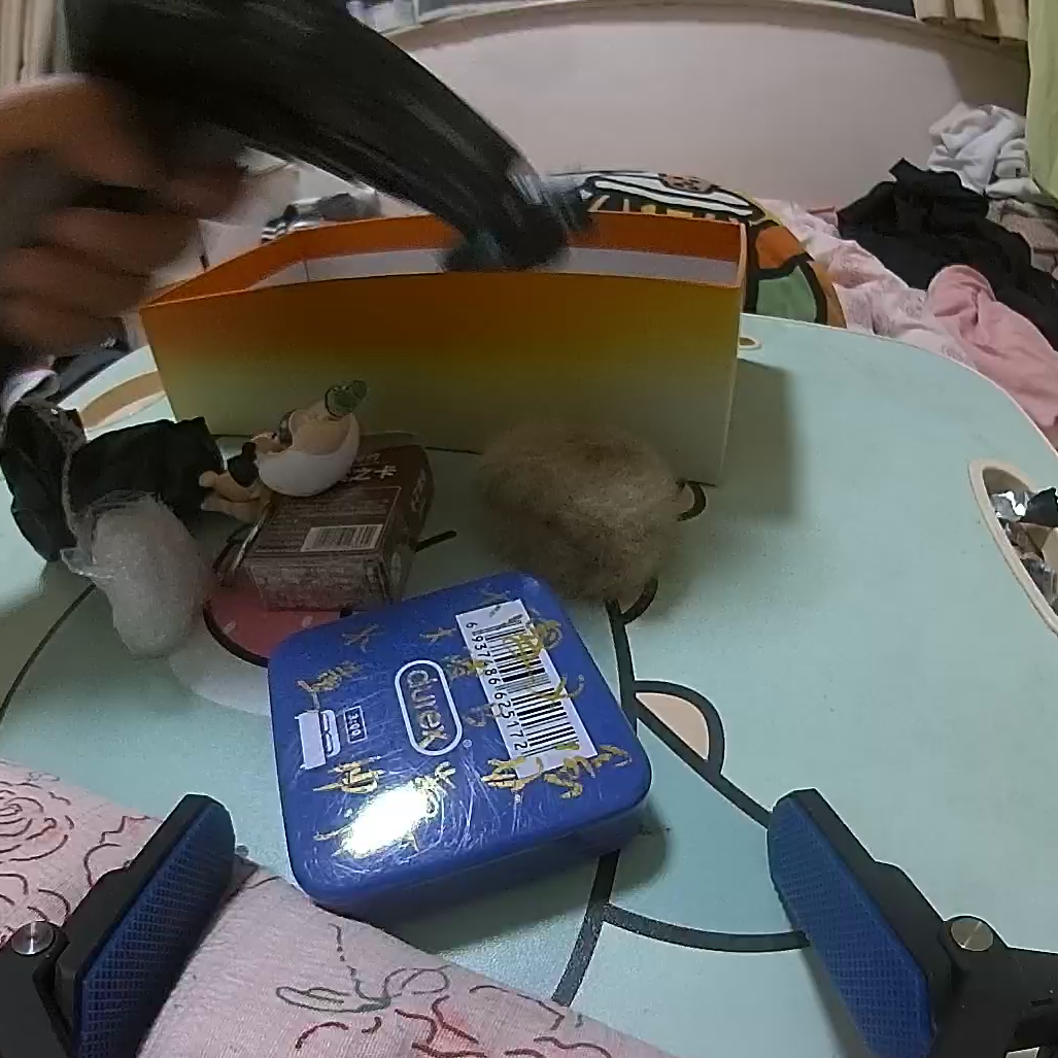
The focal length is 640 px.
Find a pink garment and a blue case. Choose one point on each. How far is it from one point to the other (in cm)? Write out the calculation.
Pink garment: pixel (1007, 347), depth: about 49.2 cm
Blue case: pixel (457, 747), depth: about 10.6 cm
Difference in the image plane: about 64.8 cm
Depth difference = 49.2 - 10.6 = 38.6 cm
Straight-line distance = sqrt(difference in the image plane^2 + depth difference^2) = sqrt(64.8^2 + 38.6^2) = 75.4 cm
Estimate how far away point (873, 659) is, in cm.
13.9
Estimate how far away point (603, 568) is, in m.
0.154
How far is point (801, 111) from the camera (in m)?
0.896
